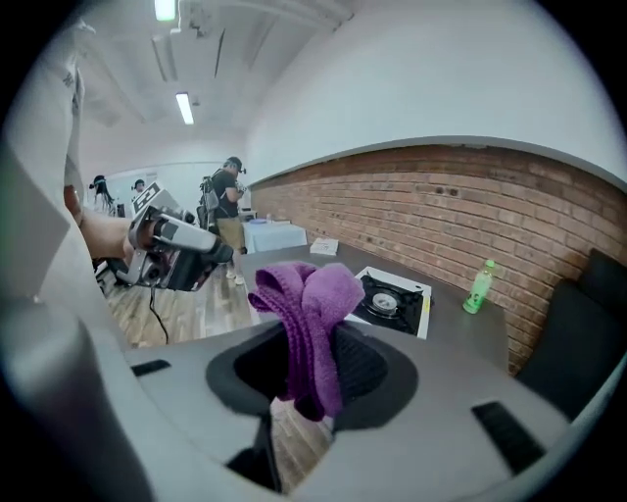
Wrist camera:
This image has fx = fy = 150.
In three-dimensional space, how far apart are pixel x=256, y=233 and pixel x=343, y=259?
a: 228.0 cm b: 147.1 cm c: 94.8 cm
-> c
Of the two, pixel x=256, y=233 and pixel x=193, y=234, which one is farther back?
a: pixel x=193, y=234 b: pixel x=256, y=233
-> b
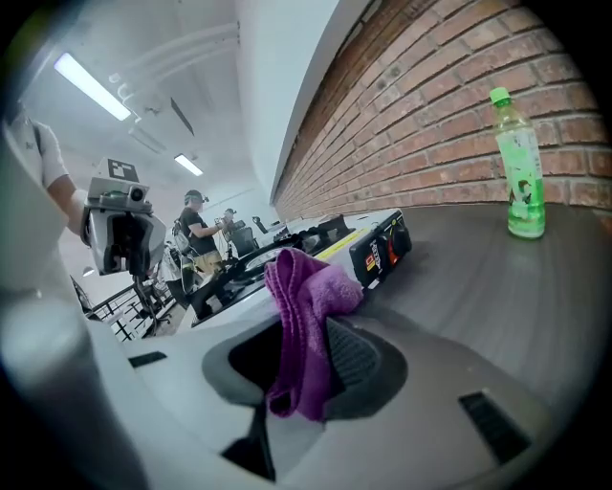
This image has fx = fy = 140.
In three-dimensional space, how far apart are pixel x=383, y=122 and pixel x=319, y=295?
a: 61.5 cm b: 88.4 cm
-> a
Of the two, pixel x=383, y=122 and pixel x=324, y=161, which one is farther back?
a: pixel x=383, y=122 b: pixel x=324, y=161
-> b
